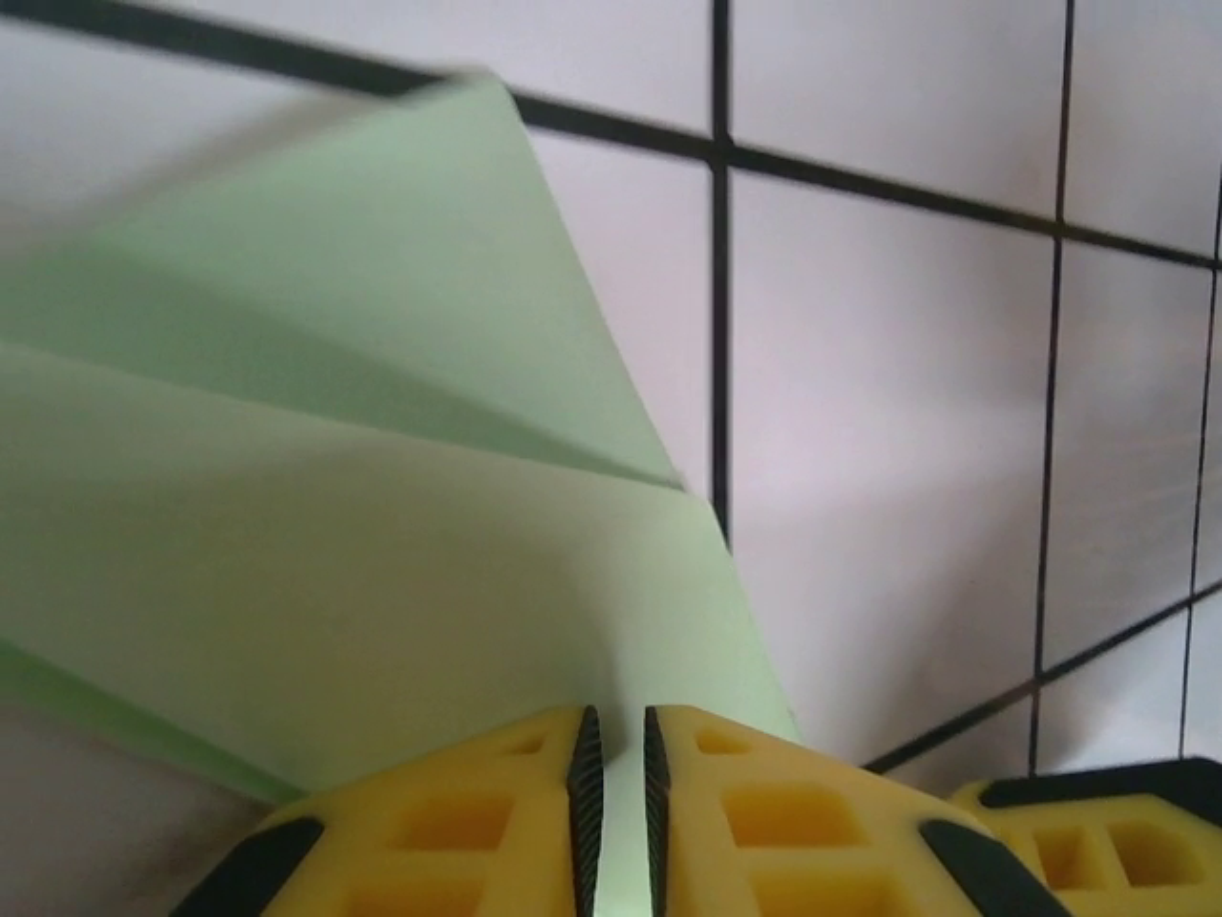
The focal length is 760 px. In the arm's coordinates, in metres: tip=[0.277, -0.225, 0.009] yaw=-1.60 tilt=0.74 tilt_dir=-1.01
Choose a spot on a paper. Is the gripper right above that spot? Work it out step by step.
Paper: pixel (380, 499)
Where the gripper would land: (600, 727)
Error right in the picture: about -0.028 m
Error up in the picture: about 0.032 m
Picture right, in the arm's axes = (cos(yaw), sin(yaw)) = (cos(-1.60), sin(-1.60)) = (-0.029, -1.000)
Picture up, in the arm's axes = (-sin(yaw), cos(yaw)) = (1.000, -0.029)
Move = error right * picture right + error up * picture up = -0.028 * (-0.029, -1.000) + 0.032 * (1.000, -0.029) = (0.033, 0.027) m
Goal = tip + move = (0.277, -0.225) + (0.033, 0.027) = (0.310, -0.198) m
Distance to move = sqrt(0.033^2 + 0.027^2) = 0.043 m
Lined up (within 0.02 m)? 0.043 >= 0.02, so no
